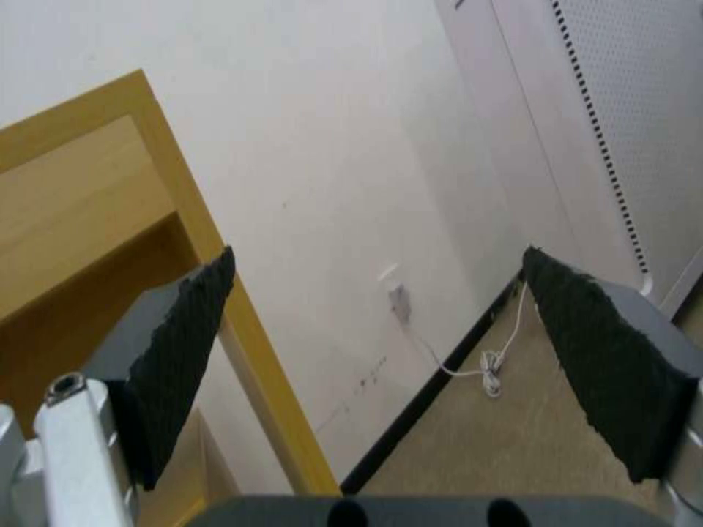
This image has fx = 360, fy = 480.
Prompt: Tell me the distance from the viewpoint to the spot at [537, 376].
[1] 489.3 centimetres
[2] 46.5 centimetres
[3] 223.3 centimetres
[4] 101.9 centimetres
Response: 4

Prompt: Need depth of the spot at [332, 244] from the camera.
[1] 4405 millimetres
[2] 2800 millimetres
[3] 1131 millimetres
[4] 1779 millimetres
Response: 3

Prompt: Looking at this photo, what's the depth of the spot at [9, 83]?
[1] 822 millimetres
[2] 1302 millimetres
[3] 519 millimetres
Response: 1

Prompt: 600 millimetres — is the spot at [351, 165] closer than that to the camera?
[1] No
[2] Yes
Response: 1

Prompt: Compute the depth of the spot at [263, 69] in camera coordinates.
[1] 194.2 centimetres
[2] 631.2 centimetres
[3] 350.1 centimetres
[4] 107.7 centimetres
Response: 4

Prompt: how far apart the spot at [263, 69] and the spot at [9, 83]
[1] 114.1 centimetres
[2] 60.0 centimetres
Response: 2

